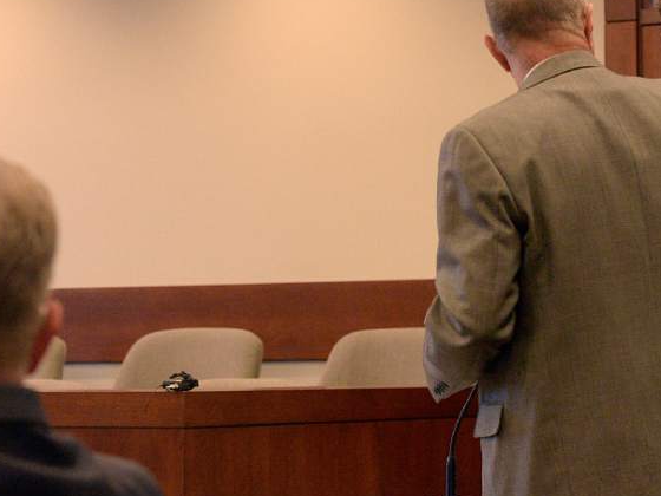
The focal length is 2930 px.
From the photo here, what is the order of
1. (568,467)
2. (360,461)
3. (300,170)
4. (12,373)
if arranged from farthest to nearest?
1. (300,170)
2. (360,461)
3. (568,467)
4. (12,373)

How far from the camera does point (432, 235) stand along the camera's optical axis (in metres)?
12.3

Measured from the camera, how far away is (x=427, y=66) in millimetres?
12425

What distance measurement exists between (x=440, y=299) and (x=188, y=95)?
29.4 feet

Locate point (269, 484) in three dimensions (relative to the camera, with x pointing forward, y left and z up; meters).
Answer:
(6.73, 0.14, -0.54)

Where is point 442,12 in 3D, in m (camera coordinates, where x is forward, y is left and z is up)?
(12.40, -0.47, 1.00)

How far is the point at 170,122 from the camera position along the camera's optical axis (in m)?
13.2

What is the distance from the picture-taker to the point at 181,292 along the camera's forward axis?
12.9 metres

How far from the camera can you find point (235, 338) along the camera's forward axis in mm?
10647

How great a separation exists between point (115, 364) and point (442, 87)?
197 cm

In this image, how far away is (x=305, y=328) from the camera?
40.7 ft

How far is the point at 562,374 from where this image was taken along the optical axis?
4171 mm

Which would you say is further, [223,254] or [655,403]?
[223,254]

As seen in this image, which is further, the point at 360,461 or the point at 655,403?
the point at 360,461

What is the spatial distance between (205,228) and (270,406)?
6244 millimetres

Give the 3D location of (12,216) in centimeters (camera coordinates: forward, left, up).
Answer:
(215, 23, 2)

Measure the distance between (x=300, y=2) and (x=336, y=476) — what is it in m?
6.12

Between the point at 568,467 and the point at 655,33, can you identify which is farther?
the point at 655,33

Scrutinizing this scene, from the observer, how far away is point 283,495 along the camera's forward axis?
676 centimetres

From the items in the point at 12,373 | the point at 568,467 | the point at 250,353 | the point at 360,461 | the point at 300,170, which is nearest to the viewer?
the point at 12,373

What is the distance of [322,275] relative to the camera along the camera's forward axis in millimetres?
12578

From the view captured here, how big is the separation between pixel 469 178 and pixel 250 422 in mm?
2606

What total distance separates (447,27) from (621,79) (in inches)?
314
